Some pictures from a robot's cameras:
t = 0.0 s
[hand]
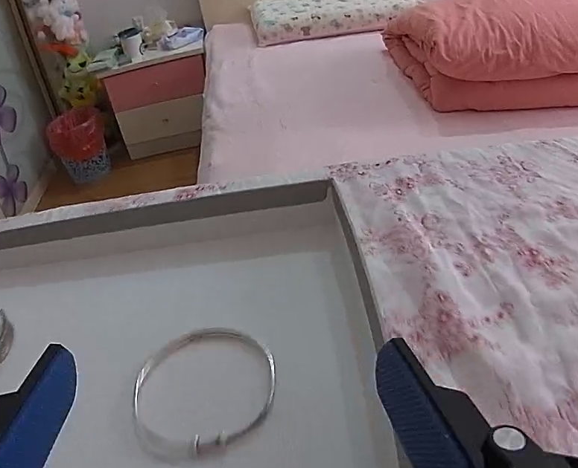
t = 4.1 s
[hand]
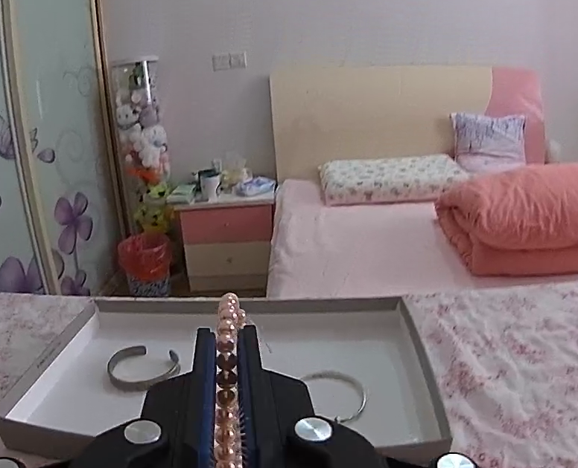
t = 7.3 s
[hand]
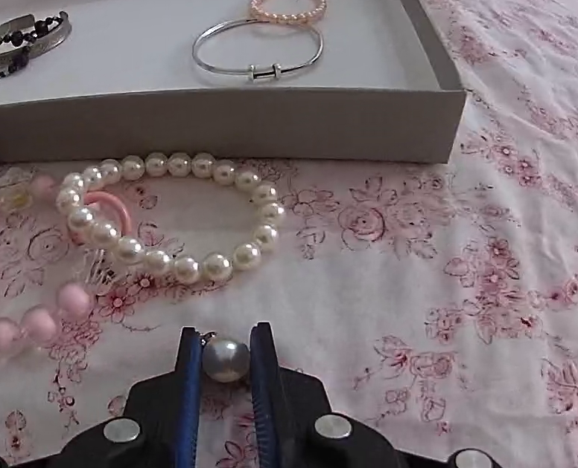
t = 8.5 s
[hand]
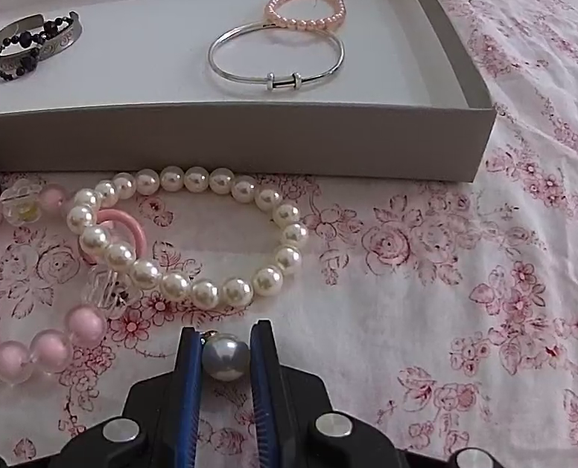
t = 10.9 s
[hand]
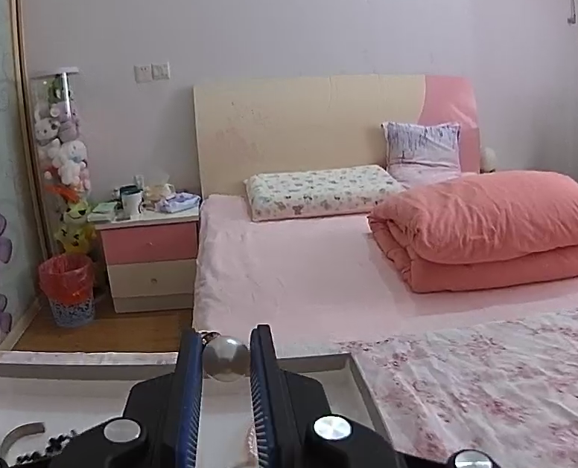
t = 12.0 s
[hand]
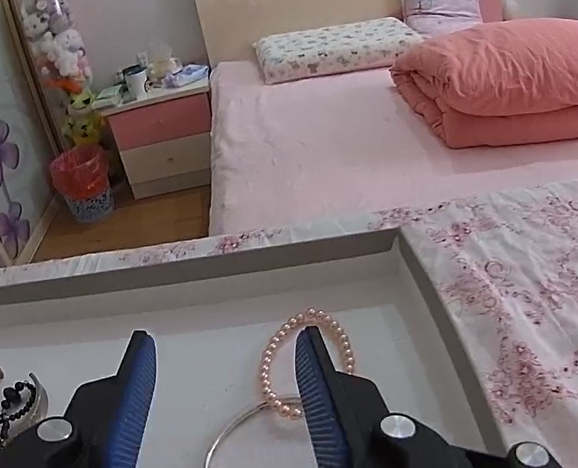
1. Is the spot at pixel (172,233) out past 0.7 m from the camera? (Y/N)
Y
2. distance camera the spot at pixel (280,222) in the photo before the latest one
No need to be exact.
~1.8 m
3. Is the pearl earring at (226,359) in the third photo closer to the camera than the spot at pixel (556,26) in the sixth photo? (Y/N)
Y
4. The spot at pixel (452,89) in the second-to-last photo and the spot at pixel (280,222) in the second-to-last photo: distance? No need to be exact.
~1.2 m
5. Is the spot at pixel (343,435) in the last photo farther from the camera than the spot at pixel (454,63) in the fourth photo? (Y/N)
N
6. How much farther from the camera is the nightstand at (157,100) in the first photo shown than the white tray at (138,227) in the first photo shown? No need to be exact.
~1.6 m
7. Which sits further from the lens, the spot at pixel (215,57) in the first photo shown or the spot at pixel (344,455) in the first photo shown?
the spot at pixel (215,57) in the first photo shown
